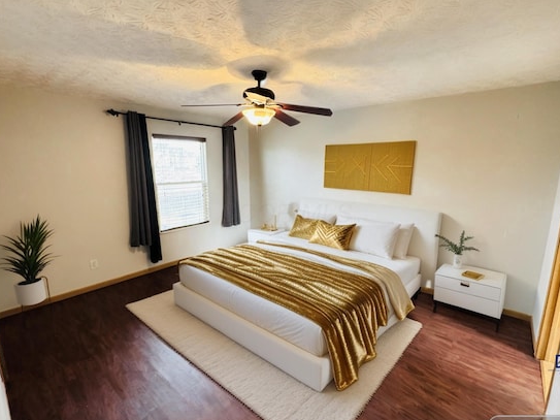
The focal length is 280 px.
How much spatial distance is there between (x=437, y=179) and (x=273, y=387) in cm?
279

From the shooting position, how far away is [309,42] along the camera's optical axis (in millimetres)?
1787

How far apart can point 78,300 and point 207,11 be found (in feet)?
11.3

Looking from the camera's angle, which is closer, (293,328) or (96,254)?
(293,328)

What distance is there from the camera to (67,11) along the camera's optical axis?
146 centimetres

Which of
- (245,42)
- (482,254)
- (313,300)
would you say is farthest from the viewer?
(482,254)

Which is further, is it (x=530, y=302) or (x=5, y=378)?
(x=530, y=302)

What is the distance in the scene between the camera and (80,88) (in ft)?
9.52

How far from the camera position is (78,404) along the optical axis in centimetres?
188

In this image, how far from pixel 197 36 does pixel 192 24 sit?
15 cm

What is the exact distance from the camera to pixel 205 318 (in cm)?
272

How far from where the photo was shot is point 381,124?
11.6 feet

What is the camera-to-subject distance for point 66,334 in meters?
2.64

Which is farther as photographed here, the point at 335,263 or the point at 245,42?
the point at 335,263

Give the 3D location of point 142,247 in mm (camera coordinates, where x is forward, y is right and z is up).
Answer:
(4004, -1962, -535)

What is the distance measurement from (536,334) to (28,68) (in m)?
4.83

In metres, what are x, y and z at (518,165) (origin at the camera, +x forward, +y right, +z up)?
(2.70, 2.38, 0.44)

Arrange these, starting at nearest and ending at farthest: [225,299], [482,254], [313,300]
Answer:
[313,300]
[225,299]
[482,254]

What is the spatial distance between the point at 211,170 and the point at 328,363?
3542 mm

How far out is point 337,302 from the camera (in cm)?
211

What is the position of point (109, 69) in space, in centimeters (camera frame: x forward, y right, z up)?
(233, -140, 116)

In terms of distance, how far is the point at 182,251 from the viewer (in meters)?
4.46

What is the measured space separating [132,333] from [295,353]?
1643 mm
